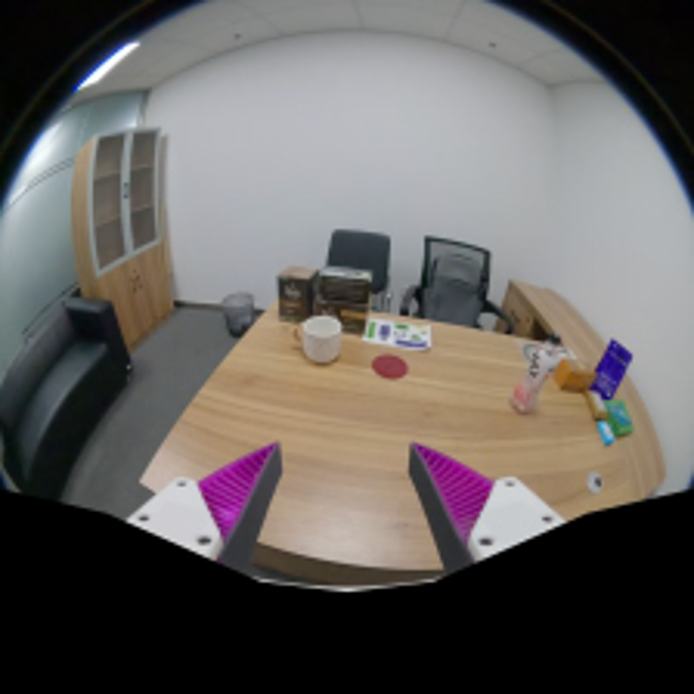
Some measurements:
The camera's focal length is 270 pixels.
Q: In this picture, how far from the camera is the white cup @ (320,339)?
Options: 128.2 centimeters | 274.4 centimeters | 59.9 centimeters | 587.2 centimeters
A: 59.9 centimeters
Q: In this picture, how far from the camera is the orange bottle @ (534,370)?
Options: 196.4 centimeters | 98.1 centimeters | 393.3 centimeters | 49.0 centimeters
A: 49.0 centimeters
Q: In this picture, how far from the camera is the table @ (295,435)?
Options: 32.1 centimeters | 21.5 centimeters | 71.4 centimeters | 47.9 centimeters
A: 47.9 centimeters
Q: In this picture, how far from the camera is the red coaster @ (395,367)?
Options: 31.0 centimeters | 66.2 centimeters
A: 66.2 centimeters
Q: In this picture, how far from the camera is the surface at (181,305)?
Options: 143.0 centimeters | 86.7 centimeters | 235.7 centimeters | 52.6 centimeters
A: 235.7 centimeters
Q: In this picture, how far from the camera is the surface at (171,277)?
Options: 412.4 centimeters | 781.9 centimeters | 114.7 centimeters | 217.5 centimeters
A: 217.5 centimeters
